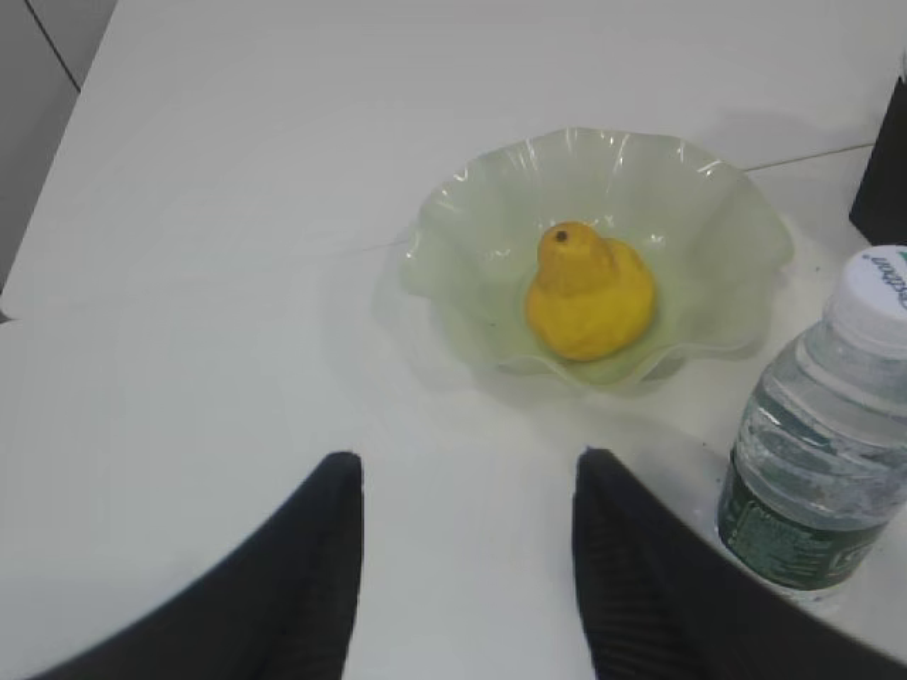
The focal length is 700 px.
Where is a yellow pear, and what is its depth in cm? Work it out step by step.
Location: (588, 291)
Endpoints: (536, 273), (647, 326)
Size in the image = √((647 - 536)² + (326 - 273)²) = 123 px
True size ≈ 7.0 cm
Distance = focal length × true size / size in the image = 700 × 7.0 / 123 = 39.8 cm
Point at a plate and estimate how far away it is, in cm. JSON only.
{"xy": [468, 234], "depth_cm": 46.5}
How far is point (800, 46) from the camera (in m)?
0.615
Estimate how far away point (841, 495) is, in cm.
24.0
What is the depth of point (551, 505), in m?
0.361
